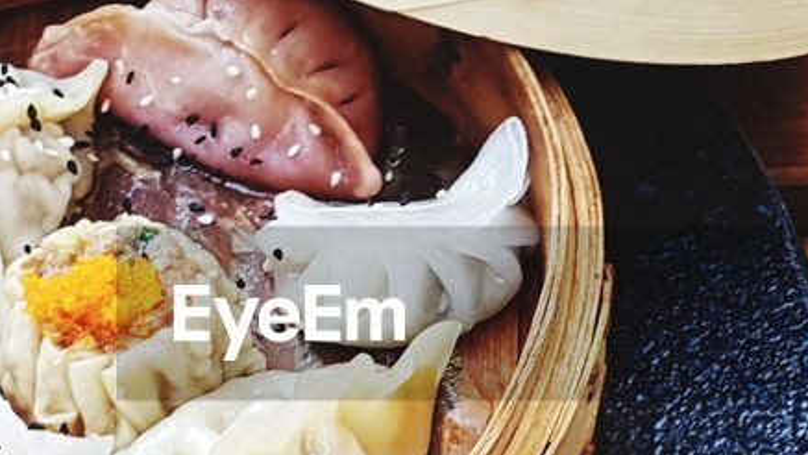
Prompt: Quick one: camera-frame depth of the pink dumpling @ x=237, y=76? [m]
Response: I'd say 0.502m.

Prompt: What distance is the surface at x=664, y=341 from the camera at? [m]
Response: Estimated at 0.487m.

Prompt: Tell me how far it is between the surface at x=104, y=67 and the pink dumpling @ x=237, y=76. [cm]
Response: Approximately 3.1cm.

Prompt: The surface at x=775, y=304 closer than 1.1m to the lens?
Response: Yes

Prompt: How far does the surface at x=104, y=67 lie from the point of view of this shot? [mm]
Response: 515mm or so.

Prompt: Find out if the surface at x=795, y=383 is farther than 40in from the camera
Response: No

